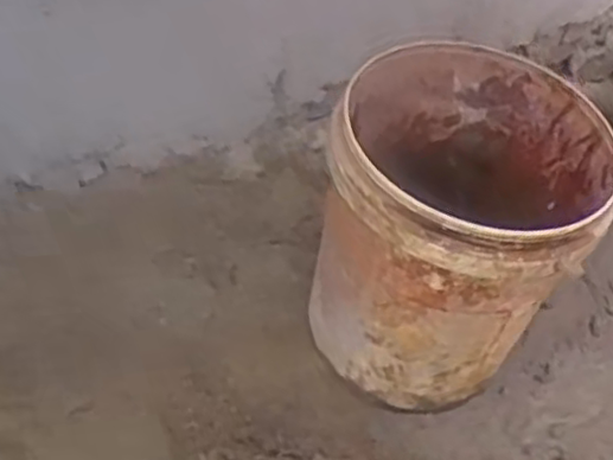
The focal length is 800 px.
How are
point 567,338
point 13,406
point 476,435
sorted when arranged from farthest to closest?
point 567,338 > point 476,435 > point 13,406

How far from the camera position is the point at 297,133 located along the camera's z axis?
116.6 cm

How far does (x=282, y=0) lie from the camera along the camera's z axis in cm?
100.4

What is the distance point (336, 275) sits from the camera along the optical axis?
2.904 feet

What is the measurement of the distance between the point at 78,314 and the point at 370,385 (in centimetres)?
36.9

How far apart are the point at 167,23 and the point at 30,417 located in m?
0.474

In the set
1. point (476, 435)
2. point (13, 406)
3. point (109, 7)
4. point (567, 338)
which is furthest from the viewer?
point (567, 338)

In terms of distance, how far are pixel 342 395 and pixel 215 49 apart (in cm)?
46.9

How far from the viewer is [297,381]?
102.7cm

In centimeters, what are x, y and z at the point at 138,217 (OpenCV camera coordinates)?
(-22.7, -1.7, 109.5)

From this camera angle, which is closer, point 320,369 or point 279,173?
point 320,369

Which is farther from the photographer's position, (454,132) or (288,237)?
(288,237)

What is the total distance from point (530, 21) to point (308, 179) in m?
0.459

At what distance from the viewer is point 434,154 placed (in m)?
1.028

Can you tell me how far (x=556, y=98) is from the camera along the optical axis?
0.924 metres

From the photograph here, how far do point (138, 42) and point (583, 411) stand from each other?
73.4 cm

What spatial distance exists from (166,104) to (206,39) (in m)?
0.103

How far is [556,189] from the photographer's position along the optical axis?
0.951m

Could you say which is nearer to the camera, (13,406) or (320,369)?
(13,406)

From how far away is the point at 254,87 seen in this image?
1.087 meters

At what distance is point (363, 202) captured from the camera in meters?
0.779

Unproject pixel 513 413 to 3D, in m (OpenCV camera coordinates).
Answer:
(0.267, 0.236, 1.025)

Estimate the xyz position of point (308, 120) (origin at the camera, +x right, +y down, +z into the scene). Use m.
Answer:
(0.004, -0.159, 1.166)
